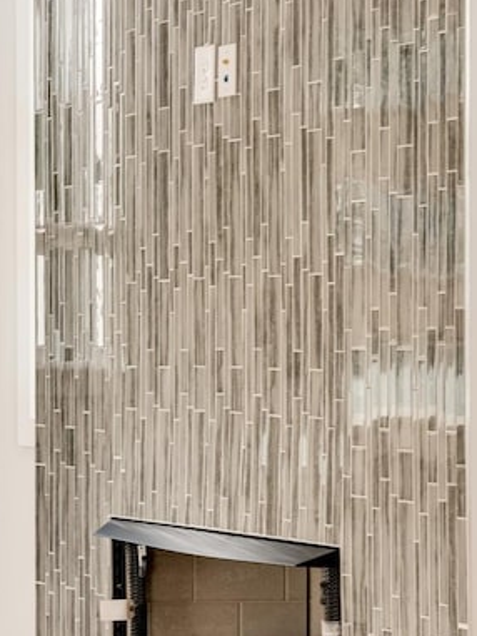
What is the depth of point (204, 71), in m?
4.188
